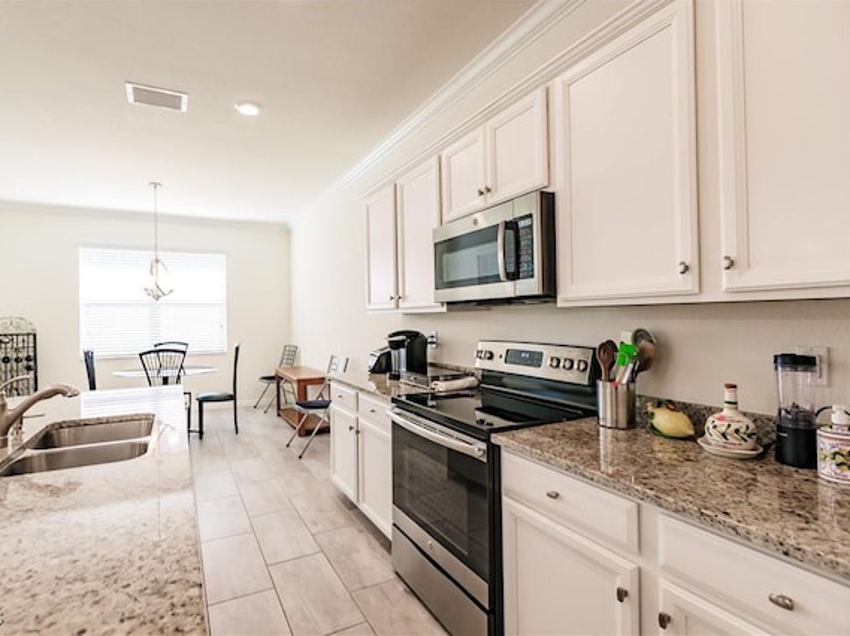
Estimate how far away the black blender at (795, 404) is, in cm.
116.5
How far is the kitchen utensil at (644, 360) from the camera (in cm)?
159.5
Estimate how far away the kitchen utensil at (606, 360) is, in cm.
164.0
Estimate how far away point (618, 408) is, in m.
1.534
